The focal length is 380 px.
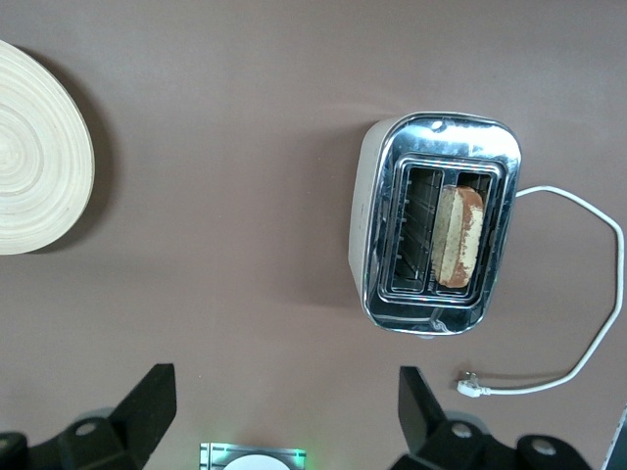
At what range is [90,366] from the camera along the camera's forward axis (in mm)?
650

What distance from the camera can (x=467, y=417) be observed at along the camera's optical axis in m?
0.697

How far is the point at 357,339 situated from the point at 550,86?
48.9 centimetres

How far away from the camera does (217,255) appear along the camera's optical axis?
603 millimetres

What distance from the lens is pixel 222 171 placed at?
22.41 inches

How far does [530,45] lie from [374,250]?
1.274 feet

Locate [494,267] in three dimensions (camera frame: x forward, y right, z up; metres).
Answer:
(0.431, 0.203, -0.036)

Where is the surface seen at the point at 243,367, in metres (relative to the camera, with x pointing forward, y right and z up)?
(0.658, -0.126, -0.228)

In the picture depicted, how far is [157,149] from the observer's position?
1.838 ft

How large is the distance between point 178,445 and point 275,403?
0.664 feet

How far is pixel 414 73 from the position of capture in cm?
53.9

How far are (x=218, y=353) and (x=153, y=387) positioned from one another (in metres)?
0.553

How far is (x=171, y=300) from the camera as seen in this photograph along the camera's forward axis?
62.1cm

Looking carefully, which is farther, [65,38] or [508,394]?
[508,394]

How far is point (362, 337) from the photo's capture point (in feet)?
2.123
